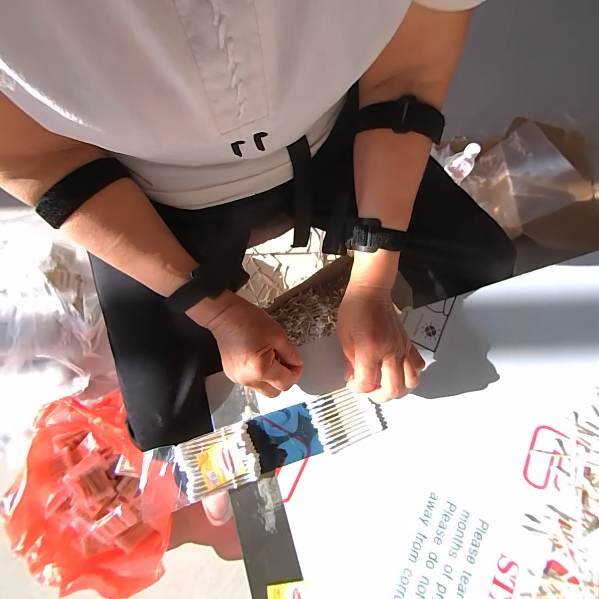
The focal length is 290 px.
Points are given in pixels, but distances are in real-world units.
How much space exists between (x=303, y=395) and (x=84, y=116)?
31.8cm

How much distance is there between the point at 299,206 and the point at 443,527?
1.330 ft

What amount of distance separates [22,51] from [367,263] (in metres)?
0.28

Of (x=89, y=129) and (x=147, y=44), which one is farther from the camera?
(x=89, y=129)

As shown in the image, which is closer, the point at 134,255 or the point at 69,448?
the point at 134,255

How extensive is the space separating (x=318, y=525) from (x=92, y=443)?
616 mm

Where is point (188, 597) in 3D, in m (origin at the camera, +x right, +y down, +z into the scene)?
(-0.263, 0.708, 0.689)

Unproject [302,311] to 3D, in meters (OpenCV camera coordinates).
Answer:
(0.007, 0.032, 0.751)

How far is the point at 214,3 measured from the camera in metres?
0.13

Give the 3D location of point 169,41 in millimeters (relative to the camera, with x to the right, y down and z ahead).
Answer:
(-60, -118, 133)

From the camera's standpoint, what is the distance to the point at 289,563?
31.1cm

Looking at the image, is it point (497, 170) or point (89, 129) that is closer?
point (89, 129)

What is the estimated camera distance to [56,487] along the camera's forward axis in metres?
0.63

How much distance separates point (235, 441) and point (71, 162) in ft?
1.01

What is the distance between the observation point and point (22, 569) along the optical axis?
66.6cm

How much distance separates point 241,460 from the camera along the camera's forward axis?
321 mm

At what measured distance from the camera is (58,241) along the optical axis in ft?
2.16

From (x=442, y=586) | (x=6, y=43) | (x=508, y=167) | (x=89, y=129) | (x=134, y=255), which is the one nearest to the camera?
(x=6, y=43)

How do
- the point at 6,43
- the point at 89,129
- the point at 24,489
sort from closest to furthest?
the point at 6,43
the point at 89,129
the point at 24,489

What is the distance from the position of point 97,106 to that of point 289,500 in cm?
38.2

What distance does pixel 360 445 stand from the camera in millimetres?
340

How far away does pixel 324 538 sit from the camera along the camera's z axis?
319mm

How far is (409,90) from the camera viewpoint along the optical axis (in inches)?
9.78
